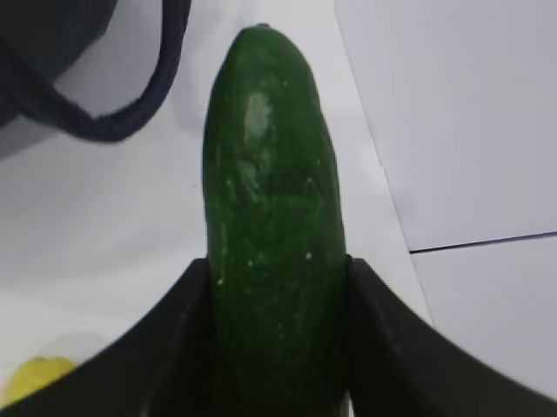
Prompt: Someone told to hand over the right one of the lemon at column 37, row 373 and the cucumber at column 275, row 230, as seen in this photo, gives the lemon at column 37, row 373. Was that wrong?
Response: yes

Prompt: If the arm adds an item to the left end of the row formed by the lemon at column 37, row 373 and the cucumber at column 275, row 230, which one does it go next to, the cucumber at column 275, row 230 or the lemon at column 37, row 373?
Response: the lemon

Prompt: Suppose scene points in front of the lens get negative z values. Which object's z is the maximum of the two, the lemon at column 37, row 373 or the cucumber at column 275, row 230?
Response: the cucumber

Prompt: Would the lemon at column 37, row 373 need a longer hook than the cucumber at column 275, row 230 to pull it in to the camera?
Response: yes

